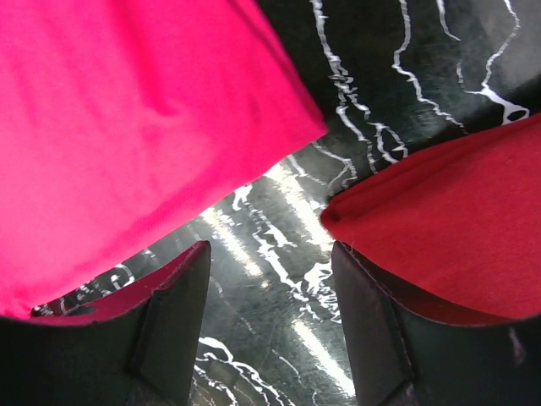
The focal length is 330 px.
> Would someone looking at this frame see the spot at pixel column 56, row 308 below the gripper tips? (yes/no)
Yes.
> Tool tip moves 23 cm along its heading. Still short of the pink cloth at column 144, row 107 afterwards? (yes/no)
no
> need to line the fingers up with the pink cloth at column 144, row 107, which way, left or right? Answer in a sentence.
The side of the gripper that the pink cloth at column 144, row 107 is on is the left.
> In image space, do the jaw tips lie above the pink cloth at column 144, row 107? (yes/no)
No.
